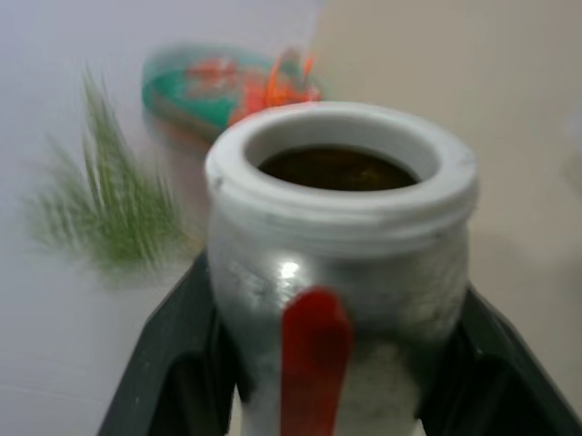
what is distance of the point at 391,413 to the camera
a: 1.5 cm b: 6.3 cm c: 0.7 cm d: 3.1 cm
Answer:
b
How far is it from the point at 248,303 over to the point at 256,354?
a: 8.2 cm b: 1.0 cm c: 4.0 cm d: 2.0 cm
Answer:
b
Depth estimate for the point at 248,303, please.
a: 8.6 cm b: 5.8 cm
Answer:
b
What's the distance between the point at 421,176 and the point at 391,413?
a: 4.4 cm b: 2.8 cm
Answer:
a
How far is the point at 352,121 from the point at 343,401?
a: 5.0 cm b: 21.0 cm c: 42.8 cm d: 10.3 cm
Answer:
a
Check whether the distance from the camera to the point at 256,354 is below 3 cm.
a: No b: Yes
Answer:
a
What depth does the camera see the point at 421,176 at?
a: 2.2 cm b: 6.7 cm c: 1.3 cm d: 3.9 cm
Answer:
b
